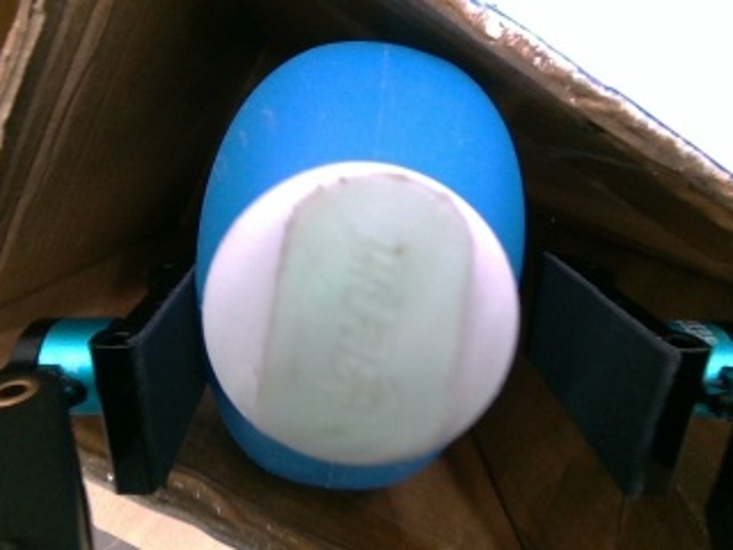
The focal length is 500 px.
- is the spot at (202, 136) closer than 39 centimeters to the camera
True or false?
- true
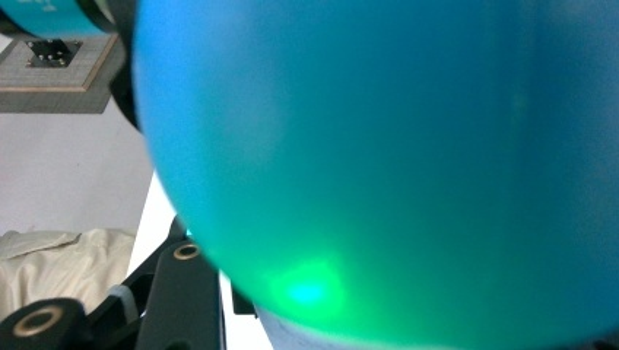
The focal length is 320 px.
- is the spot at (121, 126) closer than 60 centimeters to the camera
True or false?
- false
